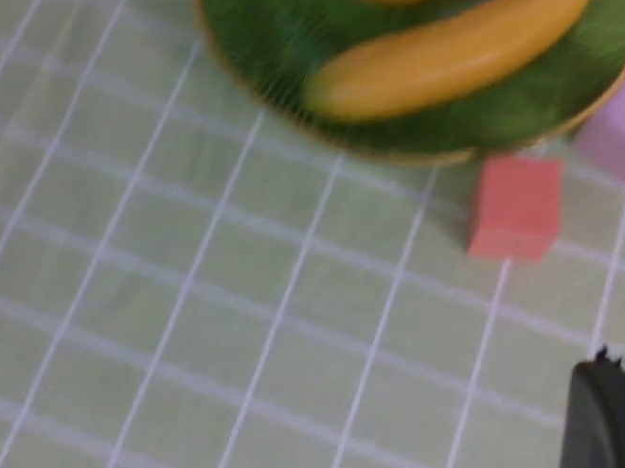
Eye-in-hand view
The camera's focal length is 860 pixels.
I need to know if pixel <11, 353> is closer than 20 cm to the camera.
No
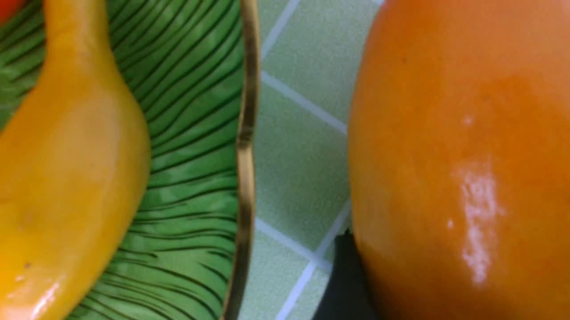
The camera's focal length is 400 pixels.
I need to know if pixel <90, 284> is closer than 6 cm to the camera.
No
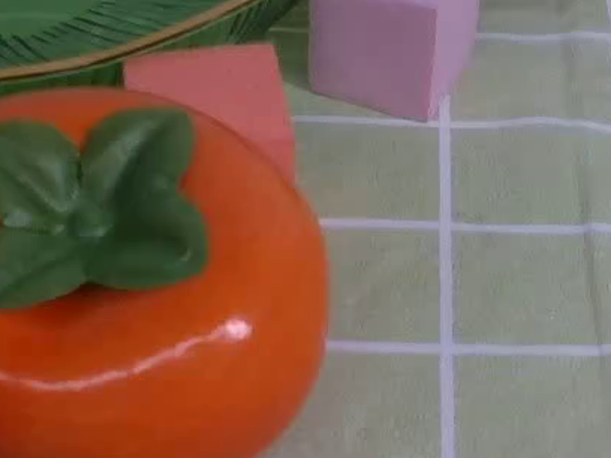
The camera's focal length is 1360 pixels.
I need to know if pixel <470, 409> is closer than 10 cm to the camera.
No
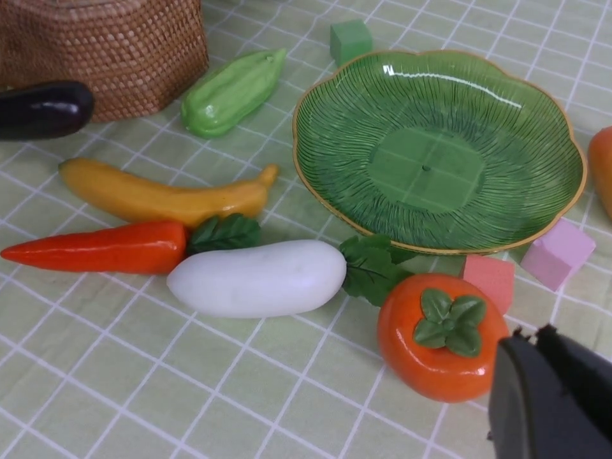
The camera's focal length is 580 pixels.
I need to know if pixel <441, 259> is closer than 20 cm to the camera.
No
